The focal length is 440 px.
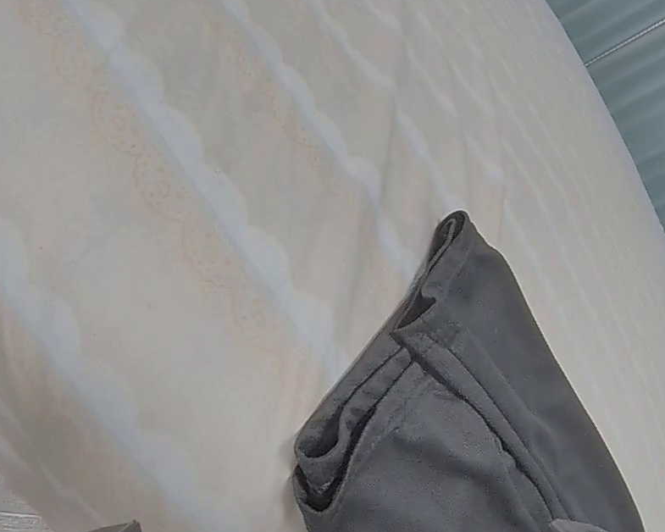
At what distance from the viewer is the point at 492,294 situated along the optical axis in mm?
253

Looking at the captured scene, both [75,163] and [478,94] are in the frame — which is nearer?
[75,163]

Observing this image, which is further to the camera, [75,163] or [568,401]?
[568,401]

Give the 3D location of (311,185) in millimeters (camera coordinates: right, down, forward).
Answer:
(-10, -36, 197)

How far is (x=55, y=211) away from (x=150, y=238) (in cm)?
3.2

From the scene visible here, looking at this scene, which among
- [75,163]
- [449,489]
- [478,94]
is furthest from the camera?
[478,94]

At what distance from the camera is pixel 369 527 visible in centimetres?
15.0

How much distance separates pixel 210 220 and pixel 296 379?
6.6 centimetres

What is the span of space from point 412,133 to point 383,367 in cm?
16.1

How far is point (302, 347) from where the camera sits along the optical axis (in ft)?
0.542

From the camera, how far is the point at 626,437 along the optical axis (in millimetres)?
384

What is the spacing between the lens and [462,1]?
0.494 meters

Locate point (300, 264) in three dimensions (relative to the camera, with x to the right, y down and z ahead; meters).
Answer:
(-0.013, -0.001, 0.177)

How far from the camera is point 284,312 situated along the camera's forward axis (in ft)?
0.542

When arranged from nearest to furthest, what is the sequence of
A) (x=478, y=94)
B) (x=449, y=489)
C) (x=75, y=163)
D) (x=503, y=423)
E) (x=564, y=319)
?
(x=75, y=163) → (x=449, y=489) → (x=503, y=423) → (x=564, y=319) → (x=478, y=94)

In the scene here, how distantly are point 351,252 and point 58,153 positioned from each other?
124mm

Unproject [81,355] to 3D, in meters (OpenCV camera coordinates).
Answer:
(-0.078, 0.026, 0.124)

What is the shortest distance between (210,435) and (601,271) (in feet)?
1.648

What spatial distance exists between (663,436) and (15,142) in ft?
2.431

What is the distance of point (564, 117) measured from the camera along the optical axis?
0.625 m

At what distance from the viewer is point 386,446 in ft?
0.540

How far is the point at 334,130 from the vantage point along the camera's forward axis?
0.728 feet
